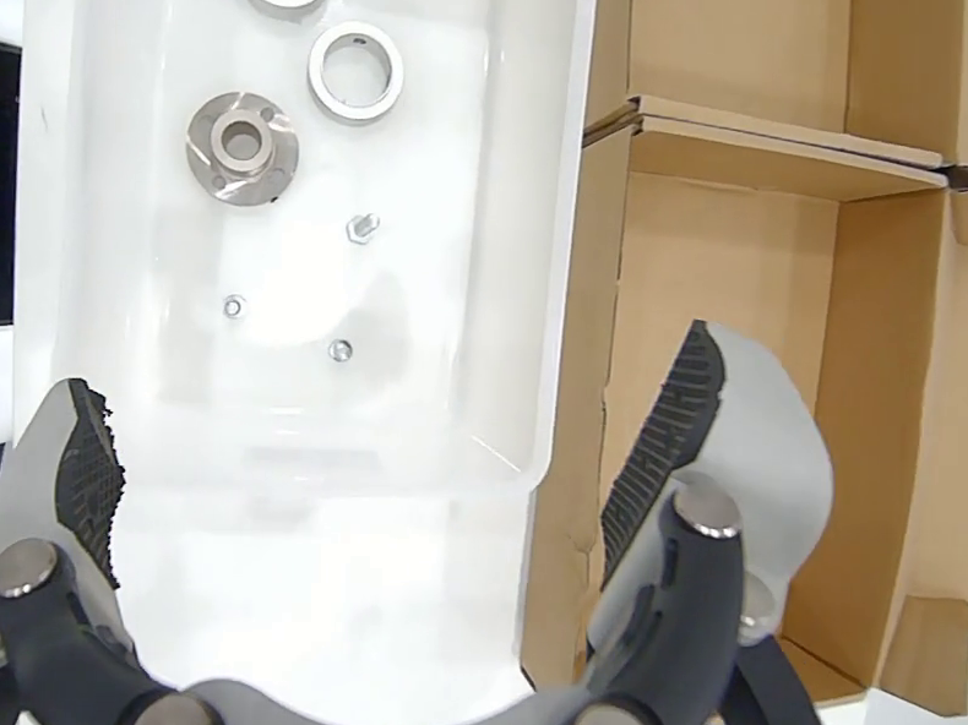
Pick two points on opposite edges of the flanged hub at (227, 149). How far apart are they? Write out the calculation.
Actual size: about 5.4 cm
Opposite edges: (186, 149), (298, 149)
Apparent size = 298 - 186 = 112 px
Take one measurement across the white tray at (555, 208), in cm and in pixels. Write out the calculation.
Actual size: about 19.4 cm
Opposite edges: (71, 89), (578, 139)
Apparent size = sqrt((578 - 71)^2 + (139 - 89)^2) = 509 px
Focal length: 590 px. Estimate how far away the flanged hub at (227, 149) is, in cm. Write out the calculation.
Distance from the camera = focal length * actual size / apparent size = 590 * 5.4 / 112 = 28.4 cm
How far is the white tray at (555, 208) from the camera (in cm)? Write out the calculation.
Distance from the camera = focal length * actual size / apparent size = 590 * 19.4 / 509 = 22.5 cm
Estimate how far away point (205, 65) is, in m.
0.299
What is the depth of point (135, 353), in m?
0.306
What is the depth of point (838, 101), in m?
0.374
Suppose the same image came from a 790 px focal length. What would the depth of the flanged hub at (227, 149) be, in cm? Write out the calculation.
Distance from the camera = focal length * actual size / apparent size = 790 * 5.4 / 112 = 38.1 cm
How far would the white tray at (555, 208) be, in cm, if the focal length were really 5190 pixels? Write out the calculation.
Distance from the camera = focal length * actual size / apparent size = 5190 * 19.4 / 509 = 197.8 cm
